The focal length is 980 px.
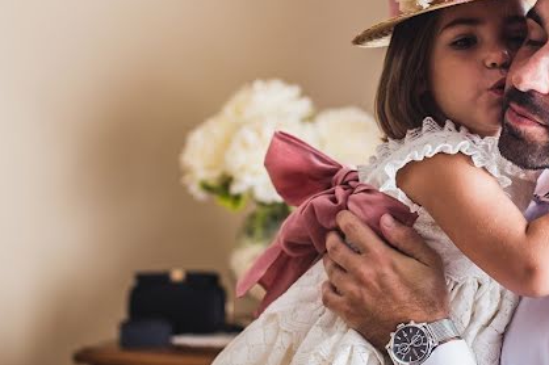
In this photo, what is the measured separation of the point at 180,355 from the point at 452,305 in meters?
1.36

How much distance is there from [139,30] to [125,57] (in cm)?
10

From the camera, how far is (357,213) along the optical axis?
161cm

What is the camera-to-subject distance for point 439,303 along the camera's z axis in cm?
150

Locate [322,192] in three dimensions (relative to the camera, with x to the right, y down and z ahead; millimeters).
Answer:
(86, 17, 1756)

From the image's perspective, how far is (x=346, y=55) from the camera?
358 centimetres

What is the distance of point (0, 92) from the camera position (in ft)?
10.1

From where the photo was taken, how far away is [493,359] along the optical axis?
1525 mm

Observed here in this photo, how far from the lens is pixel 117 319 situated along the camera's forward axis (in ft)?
11.0

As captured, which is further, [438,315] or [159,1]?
[159,1]

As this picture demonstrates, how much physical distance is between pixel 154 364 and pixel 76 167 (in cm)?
78

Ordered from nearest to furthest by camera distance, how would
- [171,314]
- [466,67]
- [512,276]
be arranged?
[512,276]
[466,67]
[171,314]

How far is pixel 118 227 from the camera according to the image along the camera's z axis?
3306 mm

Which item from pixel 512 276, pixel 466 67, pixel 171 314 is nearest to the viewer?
pixel 512 276

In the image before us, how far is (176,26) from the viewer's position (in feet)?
11.1

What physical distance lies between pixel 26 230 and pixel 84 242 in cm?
20

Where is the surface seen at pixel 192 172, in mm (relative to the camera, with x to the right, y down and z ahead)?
(-249, -31, 2998)

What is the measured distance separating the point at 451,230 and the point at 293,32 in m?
2.18

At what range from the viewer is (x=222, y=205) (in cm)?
323

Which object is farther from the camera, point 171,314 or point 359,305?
point 171,314

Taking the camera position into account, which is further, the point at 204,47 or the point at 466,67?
the point at 204,47

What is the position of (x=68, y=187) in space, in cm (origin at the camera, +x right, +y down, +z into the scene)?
(-66, 1, 320)

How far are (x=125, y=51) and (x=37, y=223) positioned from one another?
63 cm
